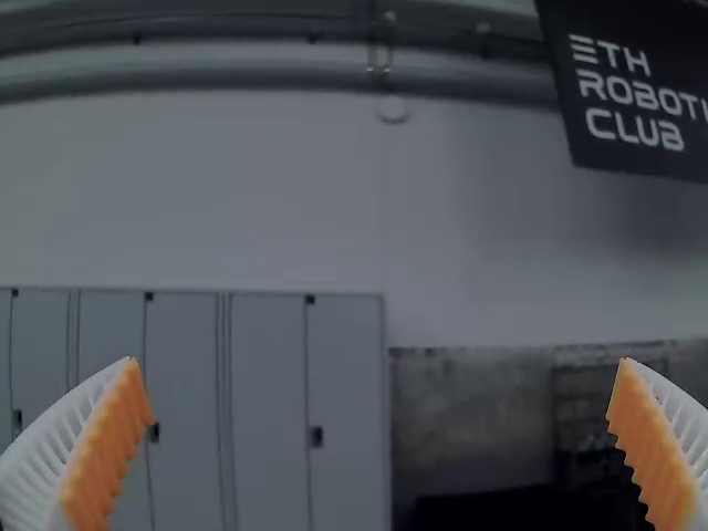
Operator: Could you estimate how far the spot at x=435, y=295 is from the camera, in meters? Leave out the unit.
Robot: 4.181
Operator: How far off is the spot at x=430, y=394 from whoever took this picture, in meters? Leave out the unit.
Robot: 4.172
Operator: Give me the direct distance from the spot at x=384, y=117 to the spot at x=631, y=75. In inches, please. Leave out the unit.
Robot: 70.7
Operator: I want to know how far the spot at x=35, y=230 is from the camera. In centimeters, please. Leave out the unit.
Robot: 359.7
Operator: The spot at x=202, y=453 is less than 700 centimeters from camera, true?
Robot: Yes
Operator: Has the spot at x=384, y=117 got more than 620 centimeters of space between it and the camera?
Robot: No
